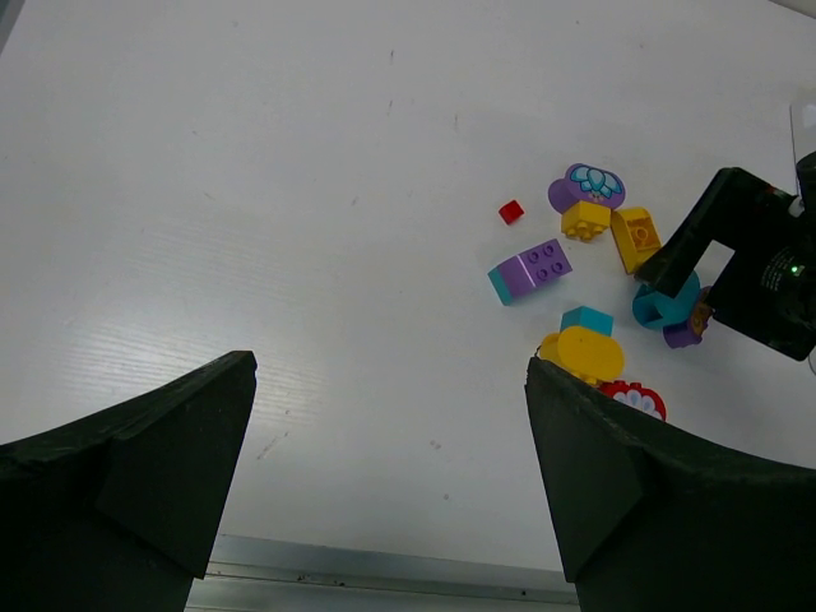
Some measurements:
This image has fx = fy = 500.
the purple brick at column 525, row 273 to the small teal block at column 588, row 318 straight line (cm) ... 6.8
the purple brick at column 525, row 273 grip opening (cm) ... 3.0
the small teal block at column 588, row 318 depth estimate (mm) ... 421
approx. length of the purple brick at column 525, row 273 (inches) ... 2.2
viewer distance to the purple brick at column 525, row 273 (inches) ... 16.1
